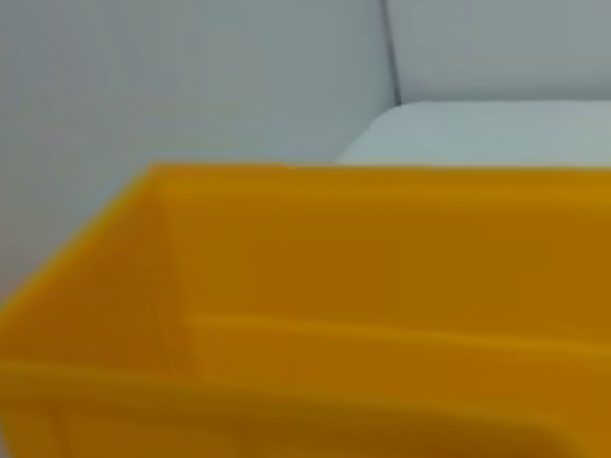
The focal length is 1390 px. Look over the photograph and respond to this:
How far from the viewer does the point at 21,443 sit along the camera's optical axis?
1.357 feet

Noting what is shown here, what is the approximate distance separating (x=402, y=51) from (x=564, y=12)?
0.314 ft

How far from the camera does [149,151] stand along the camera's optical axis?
24.47 inches

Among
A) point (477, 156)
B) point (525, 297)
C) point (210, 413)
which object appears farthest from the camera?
point (477, 156)

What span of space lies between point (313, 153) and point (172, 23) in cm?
15.7

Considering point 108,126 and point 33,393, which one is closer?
point 33,393

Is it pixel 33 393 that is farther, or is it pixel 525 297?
pixel 525 297

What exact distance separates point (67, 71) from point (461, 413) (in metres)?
0.283

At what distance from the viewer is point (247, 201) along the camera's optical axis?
489 mm

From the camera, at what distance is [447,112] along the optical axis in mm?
823

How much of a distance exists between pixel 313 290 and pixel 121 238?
0.232 ft

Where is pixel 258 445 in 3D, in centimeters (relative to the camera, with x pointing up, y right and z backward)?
(-5.8, -1.2, -37.3)

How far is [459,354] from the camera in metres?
0.483

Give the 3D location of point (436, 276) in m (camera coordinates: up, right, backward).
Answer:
(-0.016, 0.043, -0.473)

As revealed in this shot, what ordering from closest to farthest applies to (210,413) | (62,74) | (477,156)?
(210,413) < (62,74) < (477,156)

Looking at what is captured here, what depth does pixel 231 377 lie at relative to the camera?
52.3cm

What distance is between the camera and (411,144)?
0.792 meters

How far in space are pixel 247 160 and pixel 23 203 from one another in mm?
180

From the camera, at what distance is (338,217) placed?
1.566ft

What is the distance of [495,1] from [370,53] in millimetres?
75

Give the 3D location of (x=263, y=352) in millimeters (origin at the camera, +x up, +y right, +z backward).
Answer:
(-45, -15, -513)

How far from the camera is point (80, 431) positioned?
15.74 inches

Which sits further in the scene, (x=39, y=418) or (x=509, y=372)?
(x=509, y=372)
